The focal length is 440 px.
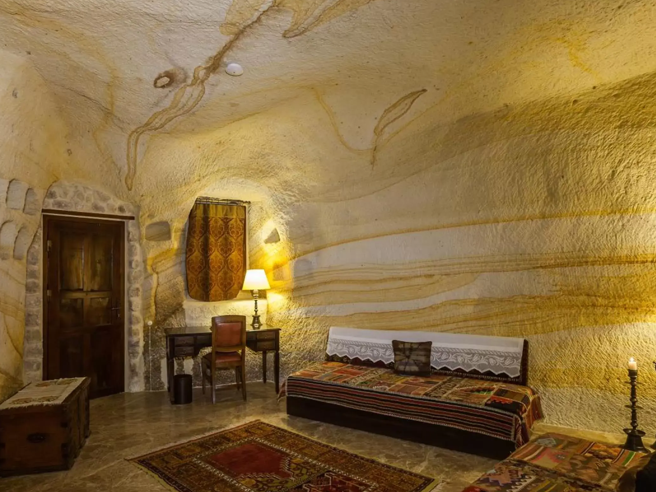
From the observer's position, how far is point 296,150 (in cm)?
482

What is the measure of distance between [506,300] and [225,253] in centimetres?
320

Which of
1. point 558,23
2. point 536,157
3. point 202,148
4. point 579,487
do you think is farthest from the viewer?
point 202,148

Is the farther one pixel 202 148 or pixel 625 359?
pixel 202 148

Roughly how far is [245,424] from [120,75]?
9.72 ft

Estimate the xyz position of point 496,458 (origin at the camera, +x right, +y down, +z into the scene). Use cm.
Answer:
(115, 147, 308)

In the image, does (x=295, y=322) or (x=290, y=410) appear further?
(x=295, y=322)

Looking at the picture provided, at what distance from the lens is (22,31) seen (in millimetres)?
2500

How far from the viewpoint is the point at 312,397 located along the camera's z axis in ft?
12.7

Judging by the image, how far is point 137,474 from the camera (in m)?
2.73

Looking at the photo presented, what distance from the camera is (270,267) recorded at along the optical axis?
217 inches

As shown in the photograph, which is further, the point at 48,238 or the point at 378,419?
the point at 48,238

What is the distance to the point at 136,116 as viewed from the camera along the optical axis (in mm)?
3723

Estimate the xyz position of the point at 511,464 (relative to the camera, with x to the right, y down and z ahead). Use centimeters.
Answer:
(81, 98, 200)

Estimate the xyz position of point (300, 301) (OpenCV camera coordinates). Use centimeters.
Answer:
(-34, 66, 520)

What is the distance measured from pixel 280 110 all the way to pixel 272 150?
65 cm

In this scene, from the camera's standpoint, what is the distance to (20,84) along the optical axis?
279 cm

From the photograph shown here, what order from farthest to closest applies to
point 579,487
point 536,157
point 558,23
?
point 536,157 → point 558,23 → point 579,487

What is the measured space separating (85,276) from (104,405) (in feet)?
4.44

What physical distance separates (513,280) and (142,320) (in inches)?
151

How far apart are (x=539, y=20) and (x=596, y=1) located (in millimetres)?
318

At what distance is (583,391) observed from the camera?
11.7 feet

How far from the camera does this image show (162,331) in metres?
4.87
